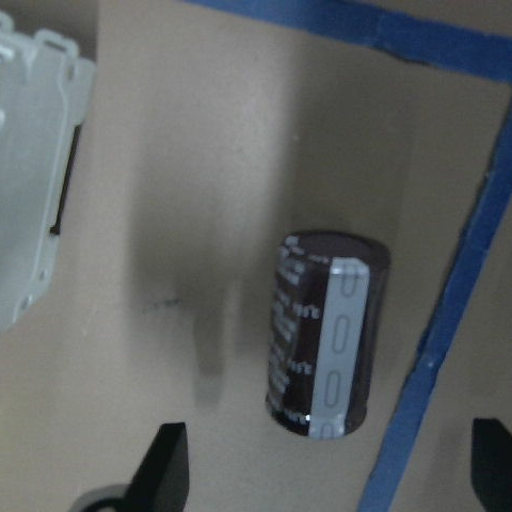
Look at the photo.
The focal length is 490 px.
Distance from the claw tips to the small dark cylindrical capacitor at column 331, row 272 is estimated at 2.7 inches.
